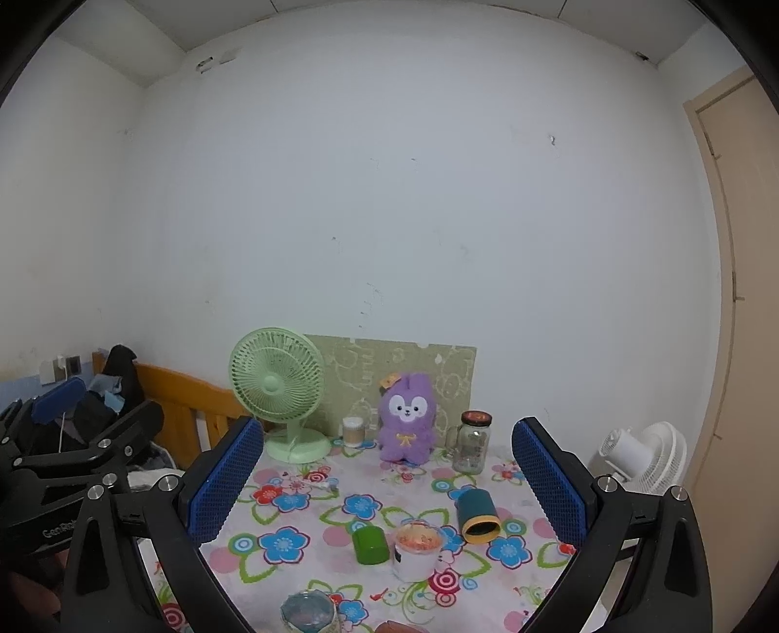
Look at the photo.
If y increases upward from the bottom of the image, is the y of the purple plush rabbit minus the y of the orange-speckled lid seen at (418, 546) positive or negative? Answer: positive
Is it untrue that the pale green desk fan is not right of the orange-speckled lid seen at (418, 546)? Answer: no
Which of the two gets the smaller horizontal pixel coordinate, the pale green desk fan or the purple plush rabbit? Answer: the pale green desk fan
